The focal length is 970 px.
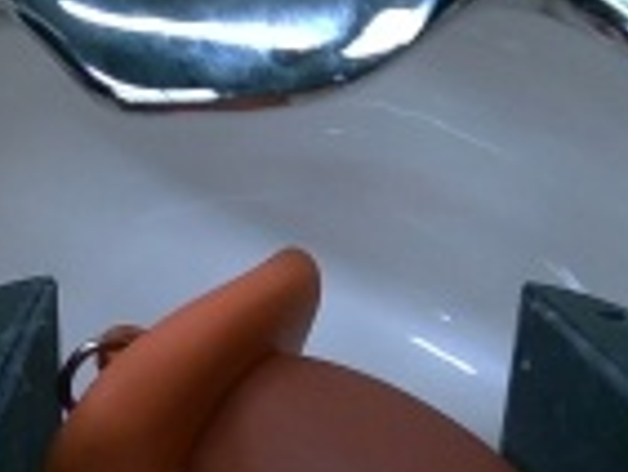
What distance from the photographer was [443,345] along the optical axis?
0.488 ft

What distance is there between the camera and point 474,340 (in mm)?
145

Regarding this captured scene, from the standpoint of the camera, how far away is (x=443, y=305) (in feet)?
0.48

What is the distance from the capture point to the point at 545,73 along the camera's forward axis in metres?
0.11

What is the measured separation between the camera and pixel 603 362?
0.270ft

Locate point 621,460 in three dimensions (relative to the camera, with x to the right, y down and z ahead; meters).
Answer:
(0.024, 0.018, 0.077)

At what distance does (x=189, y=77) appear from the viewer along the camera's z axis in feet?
0.30

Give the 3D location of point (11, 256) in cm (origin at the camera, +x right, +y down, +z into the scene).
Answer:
(-4.6, 0.3, 14.3)

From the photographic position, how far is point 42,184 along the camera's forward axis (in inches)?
5.46

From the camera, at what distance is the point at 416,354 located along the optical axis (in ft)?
0.50

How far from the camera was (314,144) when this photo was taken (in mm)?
141

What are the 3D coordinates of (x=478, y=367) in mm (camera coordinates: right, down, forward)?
(24, 20, 146)
